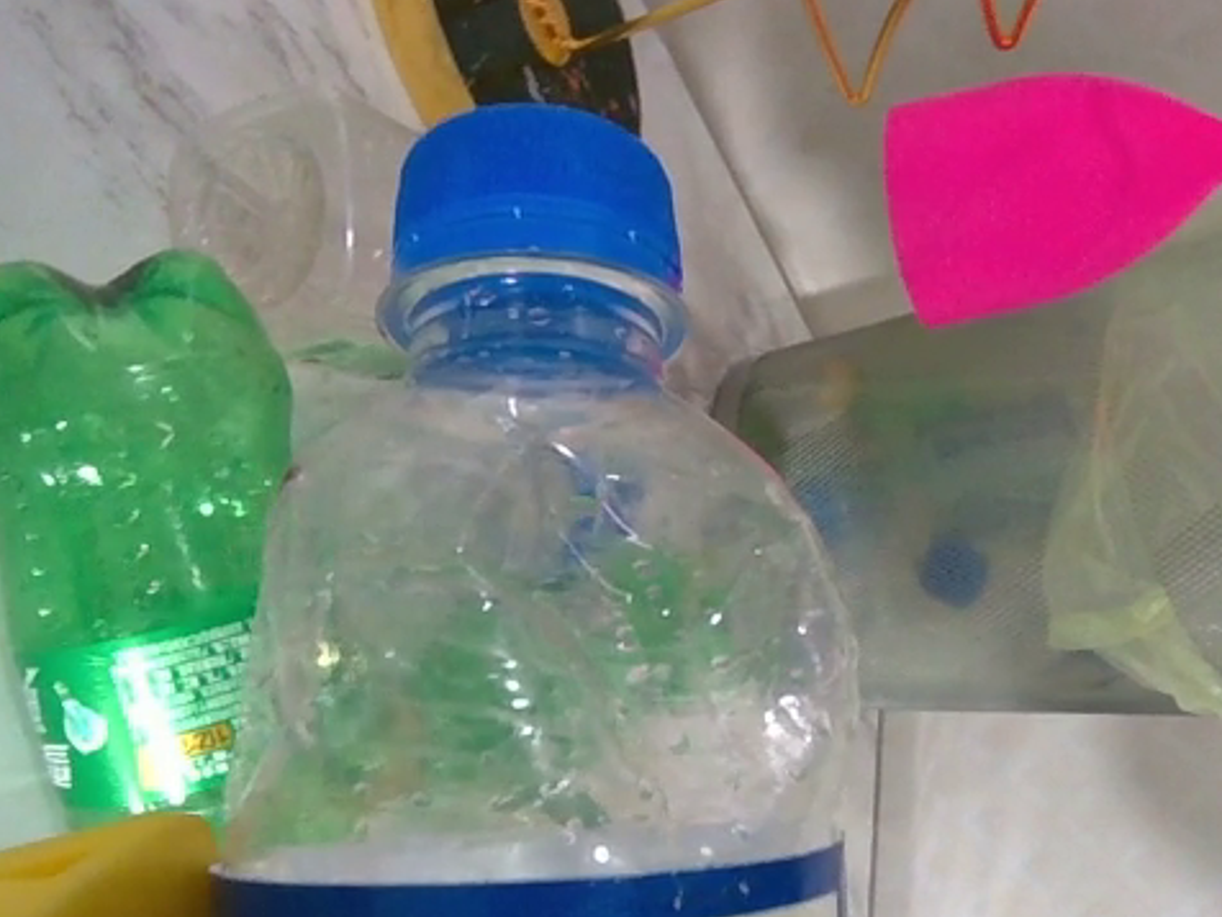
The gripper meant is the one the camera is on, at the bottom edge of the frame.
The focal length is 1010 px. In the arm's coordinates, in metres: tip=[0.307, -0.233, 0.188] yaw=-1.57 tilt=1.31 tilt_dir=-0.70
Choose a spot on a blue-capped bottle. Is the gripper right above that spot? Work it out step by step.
Blue-capped bottle: at (532, 874)
Going straight down, the gripper lands at: (730, 874)
Offset right in the picture ≈ -0.025 m
Offset up in the picture ≈ -0.001 m
Picture right, in the arm's axes = (cos(yaw), sin(yaw)) = (cos(-1.57), sin(-1.57)) = (0.001, -1.000)
Picture up, in the arm's axes = (-sin(yaw), cos(yaw)) = (1.000, 0.001)
Move = offset right × picture right + offset up × picture up = -0.025 × (0.001, -1.000) + (-0.001) × (1.000, 0.001) = (-0.001, 0.025) m
Target = tip + move = (0.307, -0.233) + (-0.001, 0.025) = (0.306, -0.208) m
Length of the move = √((-0.001)² + 0.025²) = 0.025 m
Lined up (within 0.02 m)? 0.025 ≥ 0.02, so no
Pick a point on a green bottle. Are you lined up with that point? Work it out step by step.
Green bottle: at (103, 422)
Going straight down, the gripper lands at: (730, 874)
Offset right in the picture ≈ 0.013 m (measured parallel to the ground, though from here the point appears left of the landing spot)
Offset up in the picture ≈ 0.077 m
Picture right, in the arm's axes = (cos(yaw), sin(yaw)) = (cos(-1.57), sin(-1.57)) = (0.001, -1.000)
Picture up, in the arm's axes = (-sin(yaw), cos(yaw)) = (1.000, 0.001)
Move = offset right × picture right + offset up × picture up = 0.013 × (0.001, -1.000) + 0.077 × (1.000, 0.001) = (0.077, -0.013) m
Target = tip + move = (0.307, -0.233) + (0.077, -0.013) = (0.384, -0.246) m
Length of the move = √(0.077² + (-0.013)²) = 0.078 m
Lined up (within 0.02 m)? 0.078 ≥ 0.02, so no
